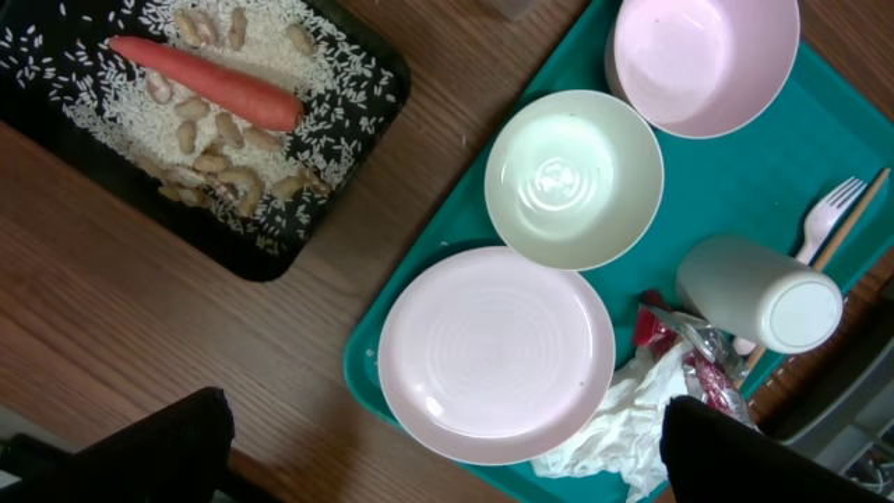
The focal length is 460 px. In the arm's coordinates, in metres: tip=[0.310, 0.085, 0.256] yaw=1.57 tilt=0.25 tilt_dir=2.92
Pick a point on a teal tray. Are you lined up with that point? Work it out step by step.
Teal tray: at (375, 333)
Where the gripper would land: (427, 228)
Gap right in the image ≈ -0.042 m
Gap up in the image ≈ -0.086 m
Image right, in the arm's axes = (cos(yaw), sin(yaw)) = (cos(1.57), sin(1.57)) = (0.001, 1.000)
Image up, in the arm's axes = (-sin(yaw), cos(yaw)) = (-1.000, 0.001)
Move = gap right × image right + gap up × image up = -0.042 × (0.001, 1.000) + (-0.086) × (-1.000, 0.001) = (0.086, -0.042) m
Target = tip + move = (0.310, 0.085) + (0.086, -0.042) = (0.396, 0.043) m
Length of the move = √(0.086² + (-0.042)²) = 0.096 m
Lined up (within 0.02 m)? 0.096 ≥ 0.02, so no
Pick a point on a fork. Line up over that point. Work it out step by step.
Fork: at (834, 210)
Where the gripper would land: (427, 228)
Gap right in the image ≈ 0.320 m
Gap up in the image ≈ 0.017 m
Image right, in the arm's axes = (cos(yaw), sin(yaw)) = (cos(1.57), sin(1.57)) = (0.001, 1.000)
Image up, in the arm's axes = (-sin(yaw), cos(yaw)) = (-1.000, 0.001)
Move = gap right × image right + gap up × image up = 0.320 × (0.001, 1.000) + 0.017 × (-1.000, 0.001) = (-0.017, 0.320) m
Target = tip + move = (0.310, 0.085) + (-0.017, 0.320) = (0.293, 0.405) m
Length of the move = √((-0.017)² + 0.320²) = 0.320 m
Lined up before the move (within 0.02 m)? 0.320 ≥ 0.02, so no
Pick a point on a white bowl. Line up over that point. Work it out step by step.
White bowl: at (572, 179)
Where the gripper would land: (427, 228)
Gap right in the image ≈ 0.107 m
Gap up in the image ≈ 0.037 m
Image right, in the arm's axes = (cos(yaw), sin(yaw)) = (cos(1.57), sin(1.57)) = (0.001, 1.000)
Image up, in the arm's axes = (-sin(yaw), cos(yaw)) = (-1.000, 0.001)
Move = gap right × image right + gap up × image up = 0.107 × (0.001, 1.000) + 0.037 × (-1.000, 0.001) = (-0.037, 0.107) m
Target = tip + move = (0.310, 0.085) + (-0.037, 0.107) = (0.273, 0.192) m
Length of the move = √((-0.037)² + 0.107²) = 0.113 m
Lined up before the move (within 0.02 m)? 0.113 ≥ 0.02, so no
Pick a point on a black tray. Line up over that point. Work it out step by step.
Black tray: at (365, 123)
Where the gripper would land: (427, 228)
Gap right in the image ≈ -0.046 m
Gap up in the image ≈ 0.075 m
Image right, in the arm's axes = (cos(yaw), sin(yaw)) = (cos(1.57), sin(1.57)) = (0.001, 1.000)
Image up, in the arm's axes = (-sin(yaw), cos(yaw)) = (-1.000, 0.001)
Move = gap right × image right + gap up × image up = -0.046 × (0.001, 1.000) + 0.075 × (-1.000, 0.001) = (-0.075, -0.046) m
Target = tip + move = (0.310, 0.085) + (-0.075, -0.046) = (0.235, 0.039) m
Length of the move = √((-0.075)² + (-0.046)²) = 0.088 m
Lined up before the move (within 0.02 m)? 0.088 ≥ 0.02, so no
